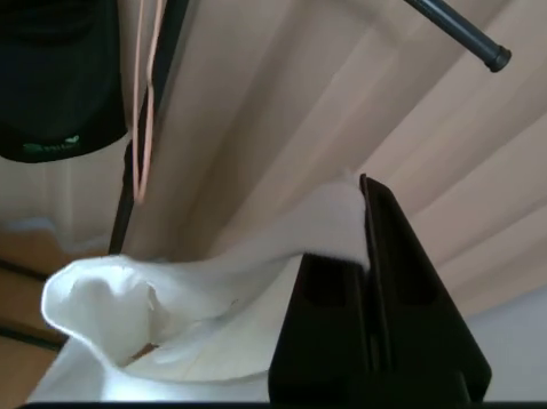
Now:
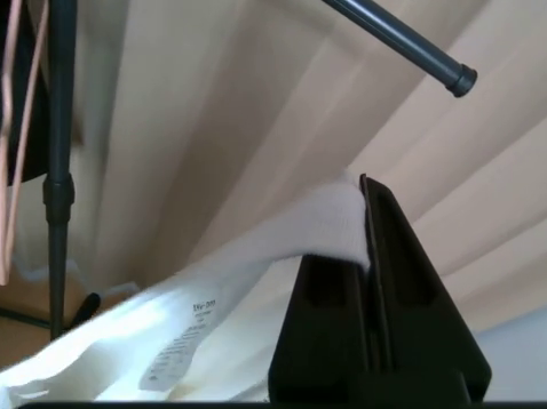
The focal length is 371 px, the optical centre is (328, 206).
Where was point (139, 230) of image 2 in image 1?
[175, 206]
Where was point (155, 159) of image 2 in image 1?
[200, 137]
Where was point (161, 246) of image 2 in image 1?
[194, 222]
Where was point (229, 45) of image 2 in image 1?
[279, 33]
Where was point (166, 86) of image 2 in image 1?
[219, 69]
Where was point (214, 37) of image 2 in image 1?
[266, 26]
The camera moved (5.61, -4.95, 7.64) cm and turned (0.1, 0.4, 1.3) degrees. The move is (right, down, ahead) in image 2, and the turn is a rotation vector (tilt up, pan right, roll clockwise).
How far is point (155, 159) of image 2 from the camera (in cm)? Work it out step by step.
Match in image 1: (200, 137)
Lens distortion: small
Without the rotation = (200, 137) rotated by (-0.1, -0.4, -1.3) degrees = (196, 140)
Parallax in x = 196 - 155 = 41 px
Pixels from centre = 196 - 328 = -132 px
Depth = (focal length × move right - pixels from centre × move ahead) / parallax = (371 × 5.61 - (-132) × 7.64) / 41 = (2081.31 - (-1008.48)) / 41 = 3089.79 / 41 = 75.4 cm
